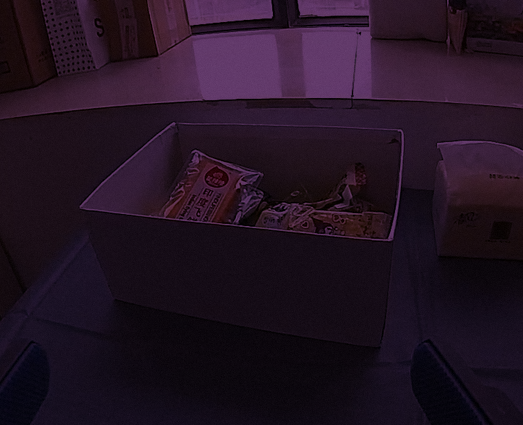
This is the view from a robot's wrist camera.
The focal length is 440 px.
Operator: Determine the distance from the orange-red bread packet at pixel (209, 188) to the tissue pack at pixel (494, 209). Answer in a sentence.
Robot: It's about 305mm.
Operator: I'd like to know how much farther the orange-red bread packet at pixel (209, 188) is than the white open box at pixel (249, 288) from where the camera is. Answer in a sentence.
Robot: It's 88mm farther away.
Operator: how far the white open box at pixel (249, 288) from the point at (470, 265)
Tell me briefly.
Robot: Straight line: 253mm.
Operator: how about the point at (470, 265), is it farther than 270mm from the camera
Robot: Yep.
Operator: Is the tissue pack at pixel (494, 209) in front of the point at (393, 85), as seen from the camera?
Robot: Yep.
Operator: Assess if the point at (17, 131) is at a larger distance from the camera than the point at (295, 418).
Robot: Yep.
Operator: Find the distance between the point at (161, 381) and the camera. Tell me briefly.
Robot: 363mm, roughly.
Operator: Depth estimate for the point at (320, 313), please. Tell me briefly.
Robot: Looks like 369mm.
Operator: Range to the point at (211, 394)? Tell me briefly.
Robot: 348mm or so.
